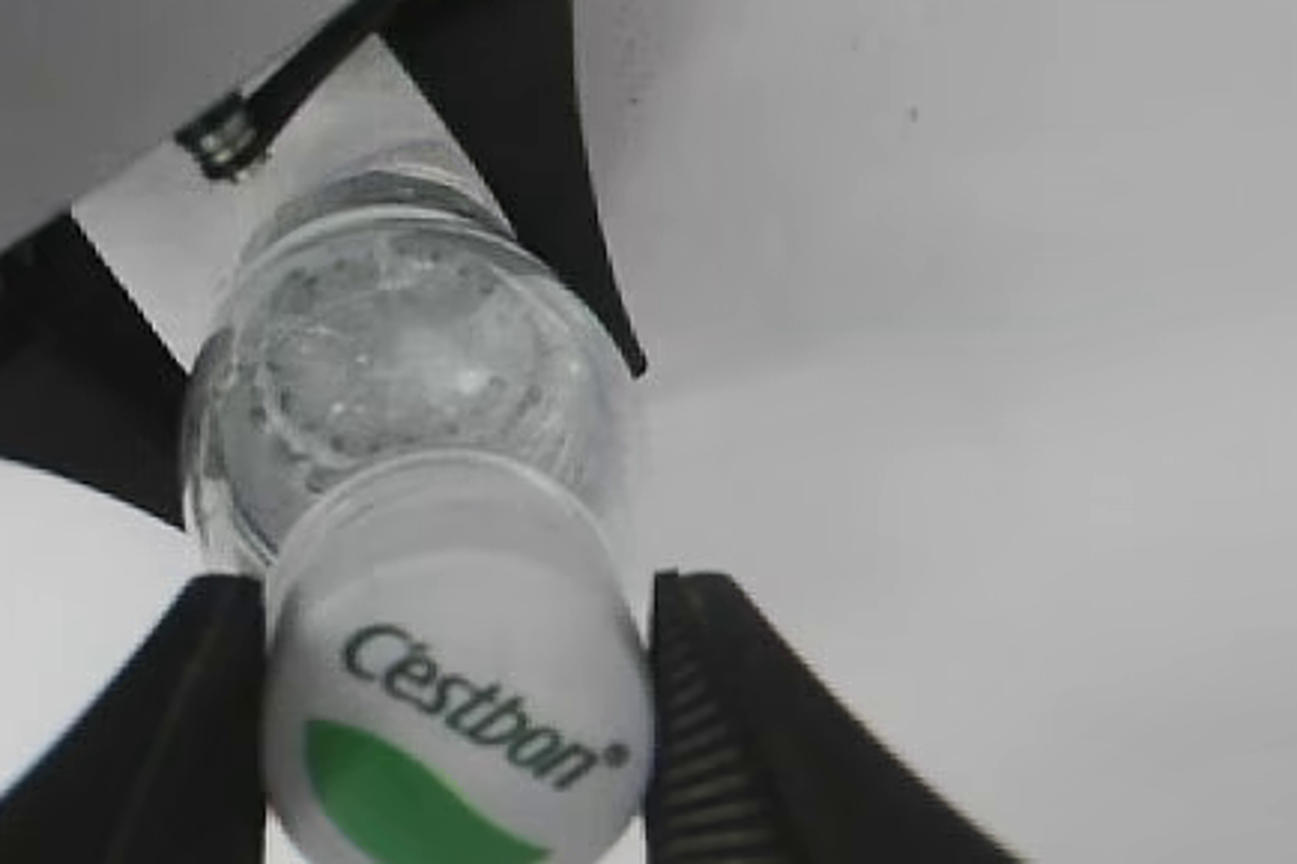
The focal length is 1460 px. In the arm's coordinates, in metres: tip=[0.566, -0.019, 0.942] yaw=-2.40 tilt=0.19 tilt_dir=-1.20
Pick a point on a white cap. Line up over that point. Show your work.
White cap: at (455, 730)
Going straight down, the gripper lands at: (462, 686)
Offset right in the image ≈ -0.002 m
Offset up in the image ≈ 0.002 m
Image right, in the arm's axes = (cos(yaw), sin(yaw)) = (cos(-2.40), sin(-2.40)) = (-0.737, -0.675)
Image up, in the arm's axes = (-sin(yaw), cos(yaw)) = (0.675, -0.737)
Move = offset right × image right + offset up × image up = -0.002 × (-0.737, -0.675) + 0.002 × (0.675, -0.737) = (0.003, 0.000) m
Target = tip + move = (0.566, -0.019) + (0.003, 0.000) = (0.569, -0.019) m
Distance to move = √(0.003² + 0.000²) = 0.003 m
Lined up before moving (within 0.02 m)? 0.003 < 0.02, so yes
